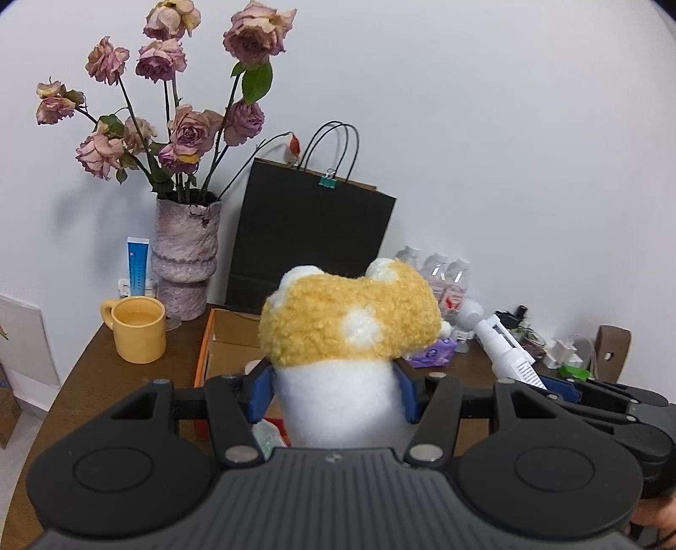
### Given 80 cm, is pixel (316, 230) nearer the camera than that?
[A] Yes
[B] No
A

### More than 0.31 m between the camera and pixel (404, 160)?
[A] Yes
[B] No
A

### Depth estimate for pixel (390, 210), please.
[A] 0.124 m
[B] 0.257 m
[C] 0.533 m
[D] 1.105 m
C

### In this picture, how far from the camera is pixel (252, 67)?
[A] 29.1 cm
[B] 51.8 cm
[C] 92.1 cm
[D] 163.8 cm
A

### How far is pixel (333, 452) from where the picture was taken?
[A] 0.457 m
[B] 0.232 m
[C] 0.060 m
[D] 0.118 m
C

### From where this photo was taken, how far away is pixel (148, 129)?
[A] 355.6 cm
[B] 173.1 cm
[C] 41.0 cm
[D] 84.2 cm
C

